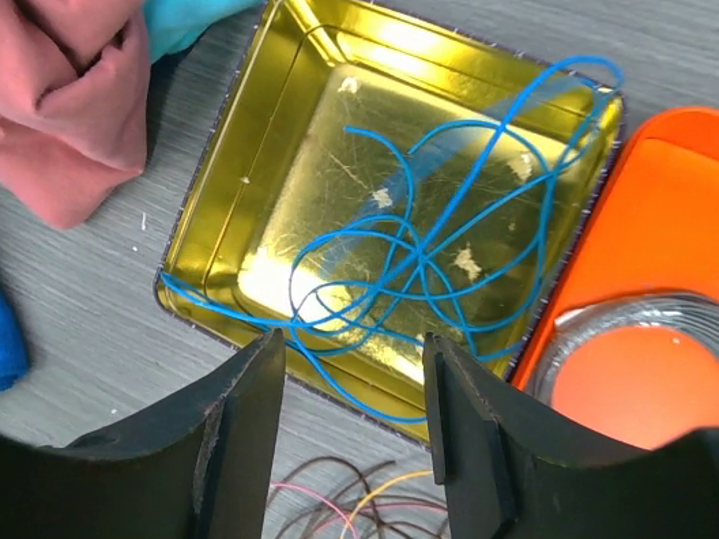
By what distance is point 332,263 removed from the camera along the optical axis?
29.2cm

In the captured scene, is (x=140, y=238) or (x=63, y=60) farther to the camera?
(x=140, y=238)

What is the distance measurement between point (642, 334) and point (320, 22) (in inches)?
8.77

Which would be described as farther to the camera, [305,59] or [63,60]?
[305,59]

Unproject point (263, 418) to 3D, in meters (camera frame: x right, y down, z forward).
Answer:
(-0.022, 0.033, 0.119)

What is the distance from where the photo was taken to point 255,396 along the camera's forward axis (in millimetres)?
109

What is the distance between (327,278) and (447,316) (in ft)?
0.223

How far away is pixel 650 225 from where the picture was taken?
256 millimetres

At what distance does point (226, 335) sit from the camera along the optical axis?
0.837 ft

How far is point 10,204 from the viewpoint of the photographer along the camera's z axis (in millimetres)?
344

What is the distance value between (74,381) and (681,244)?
1.163 feet

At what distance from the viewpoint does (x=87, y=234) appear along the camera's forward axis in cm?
33.1

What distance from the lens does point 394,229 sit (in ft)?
0.933

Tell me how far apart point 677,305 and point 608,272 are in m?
0.034

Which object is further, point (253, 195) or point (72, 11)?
point (253, 195)

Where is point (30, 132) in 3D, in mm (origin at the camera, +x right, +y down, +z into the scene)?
(-174, -72, 282)

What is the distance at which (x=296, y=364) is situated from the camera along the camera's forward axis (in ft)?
0.830

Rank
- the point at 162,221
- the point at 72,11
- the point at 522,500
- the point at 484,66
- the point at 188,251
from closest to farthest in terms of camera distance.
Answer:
the point at 522,500 < the point at 72,11 < the point at 484,66 < the point at 188,251 < the point at 162,221

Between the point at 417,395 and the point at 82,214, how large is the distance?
0.220 m

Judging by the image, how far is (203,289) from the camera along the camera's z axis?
28.9cm

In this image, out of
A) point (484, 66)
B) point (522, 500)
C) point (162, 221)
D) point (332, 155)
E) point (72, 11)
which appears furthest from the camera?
point (162, 221)

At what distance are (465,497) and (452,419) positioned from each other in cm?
1.8

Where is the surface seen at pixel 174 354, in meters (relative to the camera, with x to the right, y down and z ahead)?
(-0.110, 0.051, 0.318)
